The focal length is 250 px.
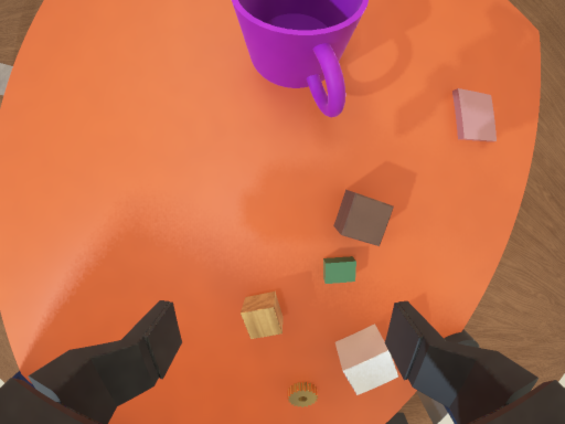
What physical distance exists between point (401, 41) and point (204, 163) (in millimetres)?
207

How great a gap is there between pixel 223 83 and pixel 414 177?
179 millimetres

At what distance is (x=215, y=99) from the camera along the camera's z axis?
186 millimetres

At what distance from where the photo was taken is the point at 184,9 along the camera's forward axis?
0.170 m

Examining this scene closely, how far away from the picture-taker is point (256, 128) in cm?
19.0

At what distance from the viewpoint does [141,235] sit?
0.677 feet

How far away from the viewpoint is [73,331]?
0.762ft

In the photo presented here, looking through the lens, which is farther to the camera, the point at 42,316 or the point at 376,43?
the point at 42,316

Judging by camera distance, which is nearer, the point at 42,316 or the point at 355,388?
the point at 355,388

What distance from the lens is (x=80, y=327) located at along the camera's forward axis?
0.754 ft

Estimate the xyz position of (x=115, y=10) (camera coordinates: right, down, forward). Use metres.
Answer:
(-0.182, -0.219, 0.166)

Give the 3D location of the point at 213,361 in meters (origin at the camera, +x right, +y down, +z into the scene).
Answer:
(-0.074, 0.160, 0.229)

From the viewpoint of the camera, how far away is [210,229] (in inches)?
8.03

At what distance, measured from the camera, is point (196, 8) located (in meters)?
0.170

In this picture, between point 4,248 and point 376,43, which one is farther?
point 4,248

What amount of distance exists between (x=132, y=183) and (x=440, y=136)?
0.281 metres

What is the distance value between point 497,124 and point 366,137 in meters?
0.158
